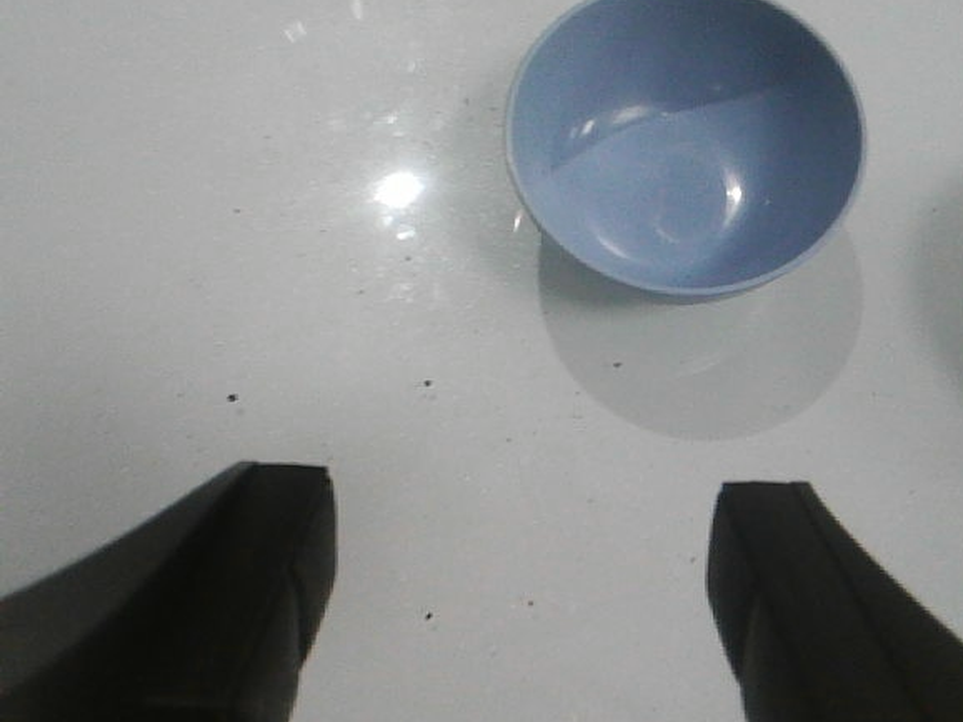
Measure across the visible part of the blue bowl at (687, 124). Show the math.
Real size ≈ 13.3 cm
Edges: (516, 81), (852, 193)
Size in the image = √((852 − 516)² + (193 − 81)²) = 354 px
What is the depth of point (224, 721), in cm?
7.3
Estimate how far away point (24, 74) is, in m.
0.380
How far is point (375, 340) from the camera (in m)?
0.337
